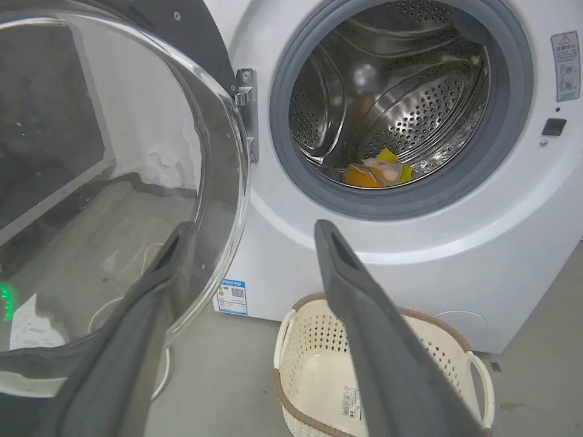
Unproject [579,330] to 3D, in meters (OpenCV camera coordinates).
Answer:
(0.664, 0.258, 0.720)

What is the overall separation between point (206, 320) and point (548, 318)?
817 mm

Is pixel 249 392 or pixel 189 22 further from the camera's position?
pixel 249 392

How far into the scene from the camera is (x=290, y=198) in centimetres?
51.7

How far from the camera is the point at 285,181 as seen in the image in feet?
1.643

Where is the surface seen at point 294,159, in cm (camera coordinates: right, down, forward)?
(0.5, -9.3, 47.4)

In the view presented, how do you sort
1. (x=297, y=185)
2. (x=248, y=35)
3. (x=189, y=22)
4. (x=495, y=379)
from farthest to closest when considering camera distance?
1. (x=495, y=379)
2. (x=297, y=185)
3. (x=248, y=35)
4. (x=189, y=22)

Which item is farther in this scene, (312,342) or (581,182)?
(312,342)

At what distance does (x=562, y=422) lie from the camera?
0.554 metres

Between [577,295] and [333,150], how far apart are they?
2.416ft

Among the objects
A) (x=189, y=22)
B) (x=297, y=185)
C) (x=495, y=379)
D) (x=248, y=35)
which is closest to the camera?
(x=189, y=22)

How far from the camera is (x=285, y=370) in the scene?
51.4 centimetres

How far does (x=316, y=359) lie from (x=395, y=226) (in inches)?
12.84

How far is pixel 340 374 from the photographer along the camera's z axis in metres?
0.609

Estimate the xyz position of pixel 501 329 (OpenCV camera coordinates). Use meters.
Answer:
(0.396, 0.211, 0.594)

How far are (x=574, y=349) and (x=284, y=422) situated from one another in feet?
2.134

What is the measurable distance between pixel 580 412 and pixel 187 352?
77.0cm

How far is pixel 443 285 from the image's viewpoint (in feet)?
1.809

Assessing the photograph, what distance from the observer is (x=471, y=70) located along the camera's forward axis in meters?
0.644

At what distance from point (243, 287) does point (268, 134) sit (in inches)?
13.18

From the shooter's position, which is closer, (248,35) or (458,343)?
(248,35)

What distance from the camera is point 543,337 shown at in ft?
2.314

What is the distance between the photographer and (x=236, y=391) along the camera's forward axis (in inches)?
22.65
